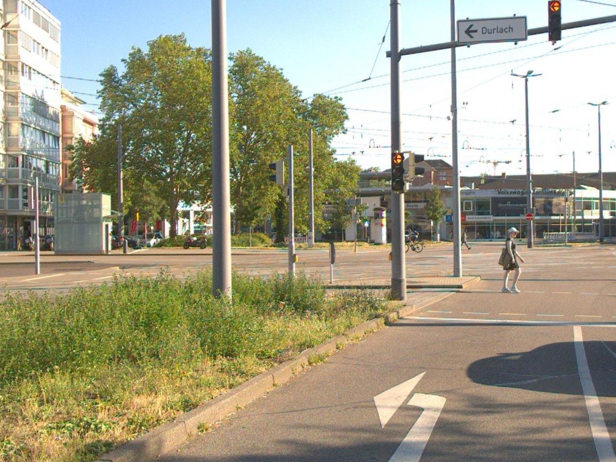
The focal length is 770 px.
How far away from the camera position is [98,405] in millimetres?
6562

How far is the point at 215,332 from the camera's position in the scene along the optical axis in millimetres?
8755

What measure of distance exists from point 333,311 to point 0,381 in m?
6.97

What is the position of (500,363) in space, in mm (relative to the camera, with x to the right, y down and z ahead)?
(2261, 1479, 9017)

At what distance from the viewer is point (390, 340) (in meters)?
10.7

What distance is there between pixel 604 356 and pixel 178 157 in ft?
215

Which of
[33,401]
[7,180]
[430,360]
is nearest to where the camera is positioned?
[33,401]

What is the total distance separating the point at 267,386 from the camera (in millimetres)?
7146

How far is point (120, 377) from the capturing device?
801 centimetres

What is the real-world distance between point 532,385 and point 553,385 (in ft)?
0.78

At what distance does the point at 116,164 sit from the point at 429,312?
6290 cm

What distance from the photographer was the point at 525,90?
63352 millimetres

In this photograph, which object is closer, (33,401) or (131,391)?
(33,401)

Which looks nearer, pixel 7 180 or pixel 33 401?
pixel 33 401

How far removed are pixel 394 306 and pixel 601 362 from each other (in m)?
5.25

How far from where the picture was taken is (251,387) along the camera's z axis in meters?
6.89

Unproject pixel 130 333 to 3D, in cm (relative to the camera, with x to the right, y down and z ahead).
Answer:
(-198, 108, 868)

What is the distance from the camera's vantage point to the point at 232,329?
8988mm

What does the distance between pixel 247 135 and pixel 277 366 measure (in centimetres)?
7027

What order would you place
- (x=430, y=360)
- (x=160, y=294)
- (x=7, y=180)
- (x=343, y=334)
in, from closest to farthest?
(x=430, y=360)
(x=343, y=334)
(x=160, y=294)
(x=7, y=180)

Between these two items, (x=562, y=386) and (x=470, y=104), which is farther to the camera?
(x=470, y=104)

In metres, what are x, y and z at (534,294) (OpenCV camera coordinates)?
(5.55, 1.49, 18.82)

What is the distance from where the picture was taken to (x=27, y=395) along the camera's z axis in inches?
270
